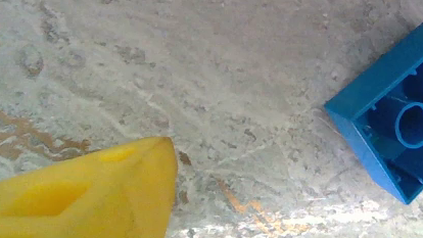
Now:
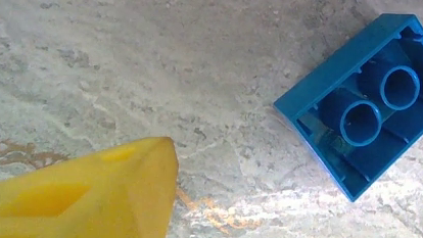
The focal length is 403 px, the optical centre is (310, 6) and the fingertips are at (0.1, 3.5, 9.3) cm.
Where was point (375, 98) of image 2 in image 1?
out of view
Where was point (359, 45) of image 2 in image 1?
[408, 49]
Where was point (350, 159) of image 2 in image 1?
[399, 163]
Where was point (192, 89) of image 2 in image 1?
[244, 89]
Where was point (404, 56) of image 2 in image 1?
out of view
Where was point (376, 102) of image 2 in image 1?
out of view
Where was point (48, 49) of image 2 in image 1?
[106, 45]
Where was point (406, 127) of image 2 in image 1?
out of view
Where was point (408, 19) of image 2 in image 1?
out of view
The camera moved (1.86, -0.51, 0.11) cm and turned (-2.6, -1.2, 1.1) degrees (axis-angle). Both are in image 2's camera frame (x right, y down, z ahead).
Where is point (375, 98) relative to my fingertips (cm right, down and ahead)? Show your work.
Same point in image 1: out of view, so can't triangulate
Depth by eye: about 12.2 cm
Right of the camera = (x - centre x) * depth / focal length = (375 - 310) * 12.2 / 403 = 2.0 cm
Down from the camera = (y - centre y) * depth / focal length = (98 - 6) * 12.2 / 403 = 2.8 cm
Offset = (right, down, depth) - fingertips = (2.0, 2.8, 12.2) - (0.1, 3.5, 9.3) = (1.9, -0.7, 2.9) cm
Between the fingers? no
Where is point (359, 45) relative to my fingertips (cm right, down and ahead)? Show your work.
Same point in image 1: (408, 49)
Lens distortion: small
Corrected for the turn = (408, 49) rotated by (2.6, 1.2, -1.1) degrees = (417, 29)
Parallax in x = 417 - 359 = 58 px
Pixels from centre = 417 - 310 = 107 px
Depth = (focal length * move right - pixels from centre * move ahead) / parallax = (403 * 1.86 - 107 * 0.11) / 58 = (749.58 - 11.77) / 58 = 737.81 / 58 = 12.7 cm
Right of the camera = (x - centre x) * depth / focal length = (359 - 310) * 12.7 / 403 = 1.5 cm
Down from the camera = (y - centre y) * depth / focal length = (45 - 6) * 12.7 / 403 = 1.2 cm
Offset = (right, down, depth) - fingertips = (1.5, 1.2, 12.7) - (0.1, 3.5, 9.3) = (1.4, -2.3, 3.4) cm
Between the fingers? no
